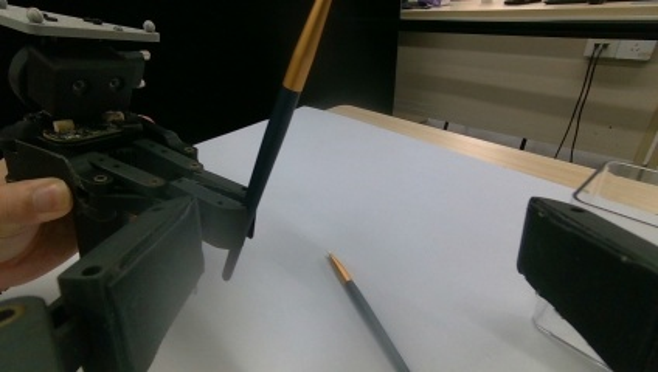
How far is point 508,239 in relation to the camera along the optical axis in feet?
0.962

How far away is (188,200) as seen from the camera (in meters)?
0.073

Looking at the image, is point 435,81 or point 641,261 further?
point 435,81

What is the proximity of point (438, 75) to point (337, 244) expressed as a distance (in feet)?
5.020

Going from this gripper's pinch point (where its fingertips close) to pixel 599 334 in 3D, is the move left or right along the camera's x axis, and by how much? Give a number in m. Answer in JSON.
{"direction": "right", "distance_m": 0.049}

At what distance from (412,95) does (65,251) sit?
176.4cm

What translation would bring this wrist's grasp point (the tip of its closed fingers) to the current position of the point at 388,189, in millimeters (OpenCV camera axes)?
(59, -1, 265)

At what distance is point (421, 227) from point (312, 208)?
113 mm

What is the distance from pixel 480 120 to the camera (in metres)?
1.553

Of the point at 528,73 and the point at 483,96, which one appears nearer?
the point at 528,73

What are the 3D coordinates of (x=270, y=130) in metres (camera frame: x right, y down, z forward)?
(-0.022, -0.021, 0.130)

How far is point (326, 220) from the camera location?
33.7 centimetres

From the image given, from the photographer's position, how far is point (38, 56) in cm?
15.2

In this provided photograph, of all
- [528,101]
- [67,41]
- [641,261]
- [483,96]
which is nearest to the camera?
[641,261]

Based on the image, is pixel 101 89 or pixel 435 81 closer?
pixel 101 89

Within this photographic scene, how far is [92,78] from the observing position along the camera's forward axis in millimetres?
169

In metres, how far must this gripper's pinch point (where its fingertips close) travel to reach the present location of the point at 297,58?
0.056

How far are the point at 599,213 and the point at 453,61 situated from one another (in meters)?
1.555

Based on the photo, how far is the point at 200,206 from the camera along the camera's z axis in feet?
0.489

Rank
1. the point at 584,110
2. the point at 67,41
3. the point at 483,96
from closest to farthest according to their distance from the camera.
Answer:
the point at 67,41 < the point at 584,110 < the point at 483,96

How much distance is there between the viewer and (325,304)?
249 mm

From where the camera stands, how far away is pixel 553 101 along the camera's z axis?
1.291 meters

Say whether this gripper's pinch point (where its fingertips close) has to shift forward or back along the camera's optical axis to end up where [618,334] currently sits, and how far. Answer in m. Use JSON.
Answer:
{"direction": "back", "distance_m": 0.046}

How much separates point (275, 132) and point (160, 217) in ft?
0.232

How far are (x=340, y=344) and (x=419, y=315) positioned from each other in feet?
0.195

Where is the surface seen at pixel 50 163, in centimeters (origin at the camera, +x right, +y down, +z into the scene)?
(-12.8, -1.0, 15.4)

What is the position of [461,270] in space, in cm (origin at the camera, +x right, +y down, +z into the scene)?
(10.6, 6.8, 26.7)
